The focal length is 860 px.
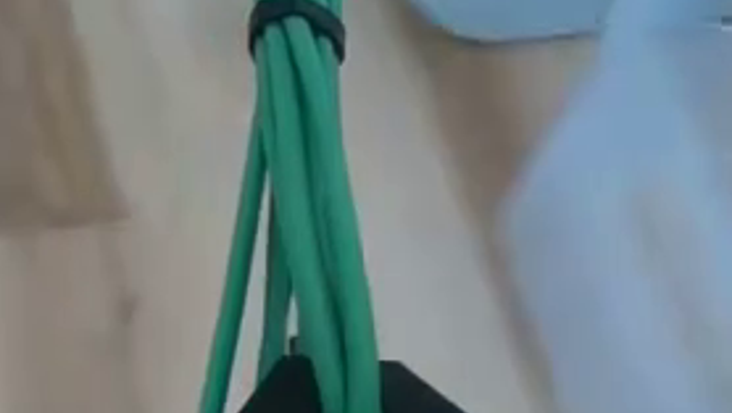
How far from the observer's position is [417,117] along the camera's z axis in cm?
25.1

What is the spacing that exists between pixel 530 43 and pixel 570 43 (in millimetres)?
14

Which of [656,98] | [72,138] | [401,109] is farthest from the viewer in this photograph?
[401,109]

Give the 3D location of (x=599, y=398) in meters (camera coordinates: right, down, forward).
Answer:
(0.053, 0.045, 0.204)

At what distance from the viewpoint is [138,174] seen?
217 millimetres

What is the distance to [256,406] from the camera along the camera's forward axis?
0.291ft

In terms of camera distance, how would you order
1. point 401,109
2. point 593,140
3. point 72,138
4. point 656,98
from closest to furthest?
point 656,98
point 593,140
point 72,138
point 401,109

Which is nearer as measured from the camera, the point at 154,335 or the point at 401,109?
the point at 154,335

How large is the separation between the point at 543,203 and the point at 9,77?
0.469 feet

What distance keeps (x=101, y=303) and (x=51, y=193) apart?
3.3cm

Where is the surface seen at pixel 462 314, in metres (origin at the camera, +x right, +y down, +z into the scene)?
(0.024, 0.028, 0.224)

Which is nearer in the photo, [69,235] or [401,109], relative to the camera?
[69,235]

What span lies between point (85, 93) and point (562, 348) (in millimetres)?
140

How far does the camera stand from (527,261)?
229 mm

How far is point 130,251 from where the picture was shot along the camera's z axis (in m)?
0.206

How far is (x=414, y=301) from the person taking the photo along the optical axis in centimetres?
22.1

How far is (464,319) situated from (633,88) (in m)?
0.073

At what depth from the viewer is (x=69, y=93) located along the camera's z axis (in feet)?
0.732

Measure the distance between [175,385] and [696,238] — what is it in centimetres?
11.4

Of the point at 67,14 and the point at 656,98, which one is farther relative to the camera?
the point at 67,14

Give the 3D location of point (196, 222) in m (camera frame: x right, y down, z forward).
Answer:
(-0.044, 0.004, 0.215)

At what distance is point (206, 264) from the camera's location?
0.690 ft

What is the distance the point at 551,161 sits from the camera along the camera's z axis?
21.5cm
